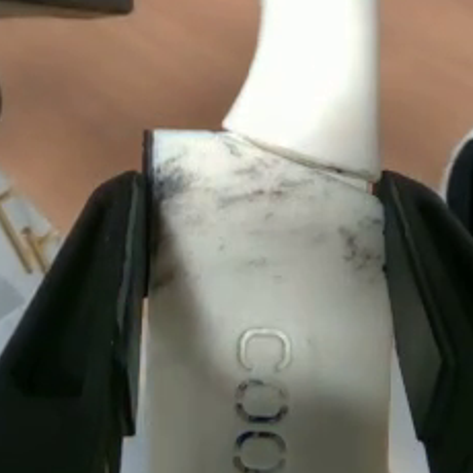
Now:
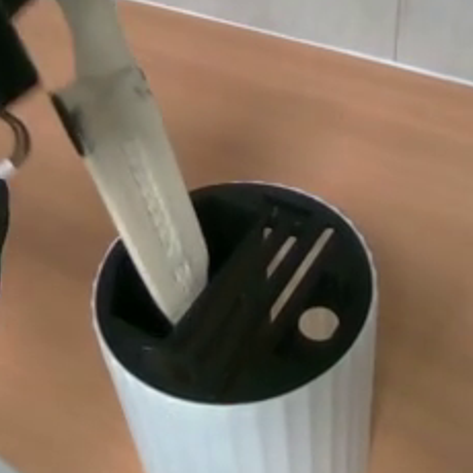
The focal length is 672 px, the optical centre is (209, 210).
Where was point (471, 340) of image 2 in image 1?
out of view
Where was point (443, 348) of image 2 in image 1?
out of view
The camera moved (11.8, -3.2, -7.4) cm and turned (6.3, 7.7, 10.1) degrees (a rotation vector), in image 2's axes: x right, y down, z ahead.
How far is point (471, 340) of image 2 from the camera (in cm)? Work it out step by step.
Match in image 1: out of view, so can't triangulate
Estimated depth ≈ 52.0 cm
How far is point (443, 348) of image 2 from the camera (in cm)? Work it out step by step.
Match in image 1: out of view, so can't triangulate
Estimated depth ≈ 51.9 cm
